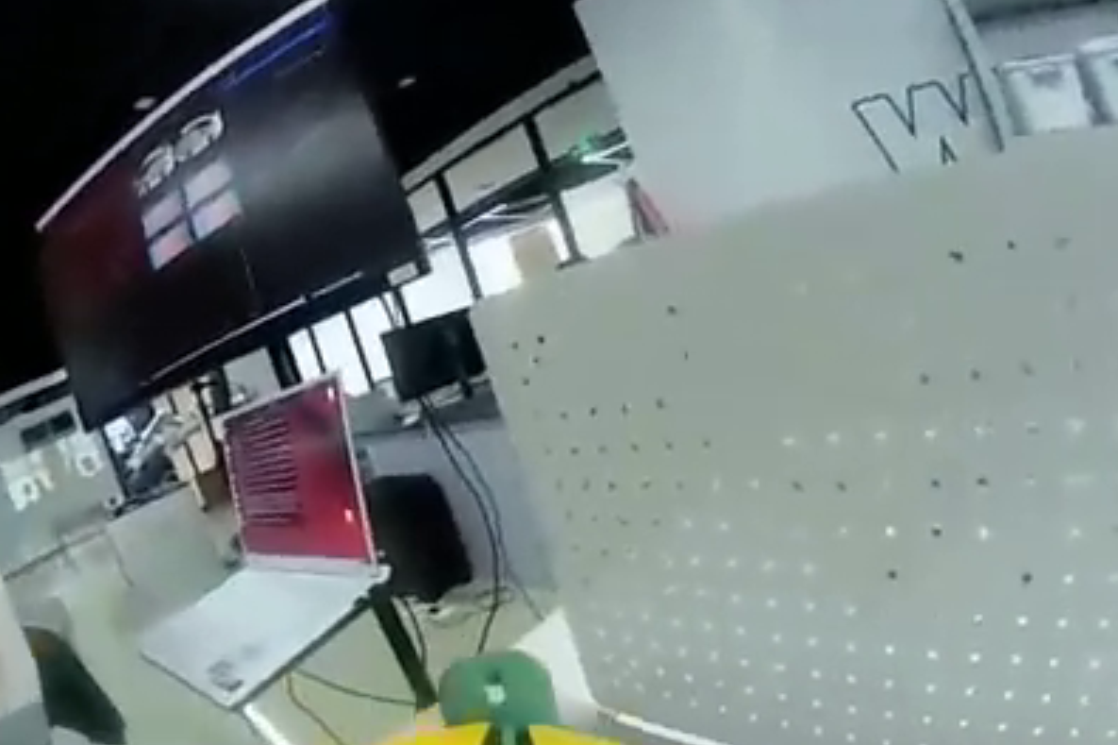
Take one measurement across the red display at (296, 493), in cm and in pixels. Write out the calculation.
Actual size ≈ 22.2 cm
Opposite edges: (277, 398), (310, 558)
Apparent size = √((310 − 277)² + (558 − 398)²) = 163 px
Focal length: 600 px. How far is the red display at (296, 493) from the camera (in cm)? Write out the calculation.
Depth = focal length × actual size ÷ apparent size = 600 × 22.2 ÷ 163 = 81.7 cm
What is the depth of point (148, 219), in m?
0.624
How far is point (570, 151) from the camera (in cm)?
372.9
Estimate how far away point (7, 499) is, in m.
4.011
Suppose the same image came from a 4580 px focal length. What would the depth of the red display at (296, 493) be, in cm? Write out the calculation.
Depth = focal length × actual size ÷ apparent size = 4580 × 22.2 ÷ 163 = 623.8 cm
